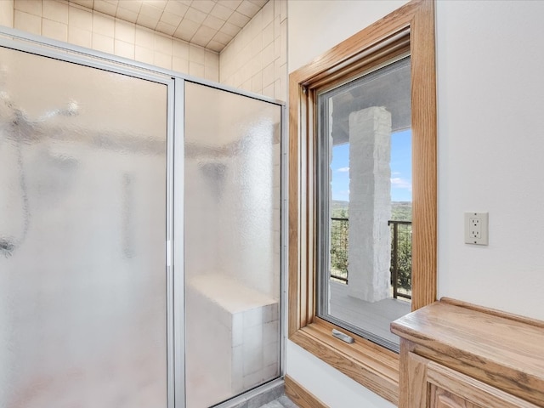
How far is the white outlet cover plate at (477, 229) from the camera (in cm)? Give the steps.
Opposite edges: (476, 212), (476, 245)
True size ~ 11.2 cm
Size in pixels = 245 - 212 = 33 px
Focal length ~ 280 px
Distance from the camera = focal length * true size / size in pixels = 280 * 11.2 / 33 = 95.0 cm
